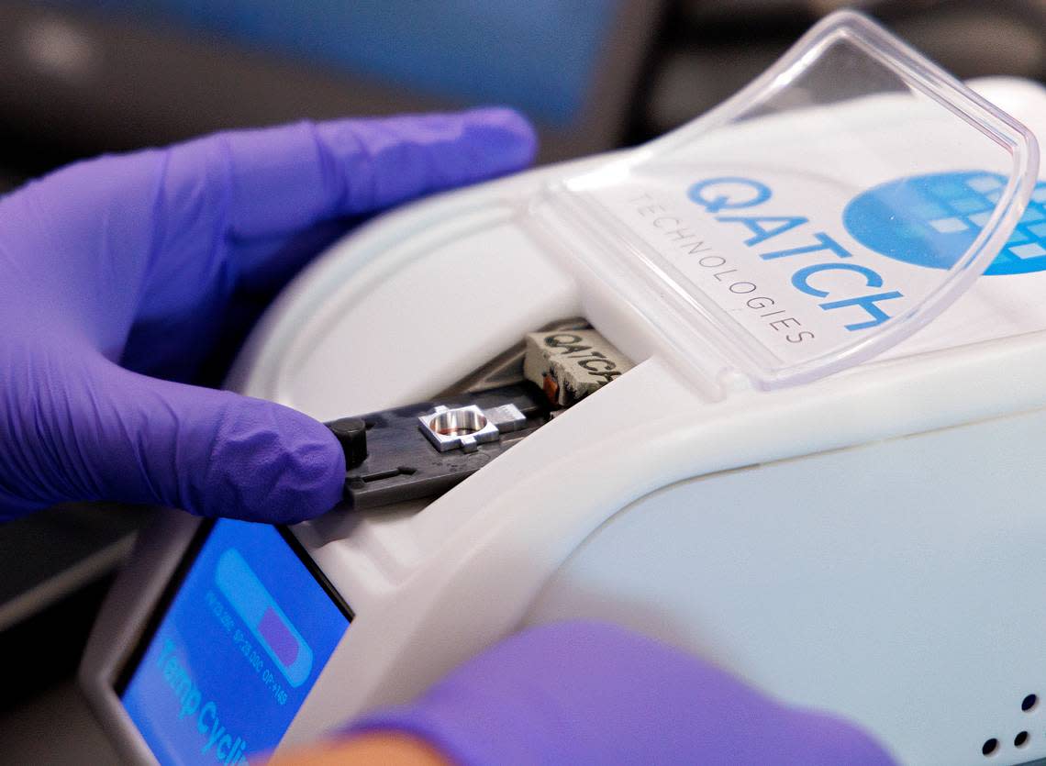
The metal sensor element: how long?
0.7in
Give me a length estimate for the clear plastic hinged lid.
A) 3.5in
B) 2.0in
A)
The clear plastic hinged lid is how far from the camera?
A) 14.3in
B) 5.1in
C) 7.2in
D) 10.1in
A)
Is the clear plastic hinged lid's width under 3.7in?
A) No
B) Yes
B)
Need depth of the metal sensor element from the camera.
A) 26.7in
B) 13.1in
B)
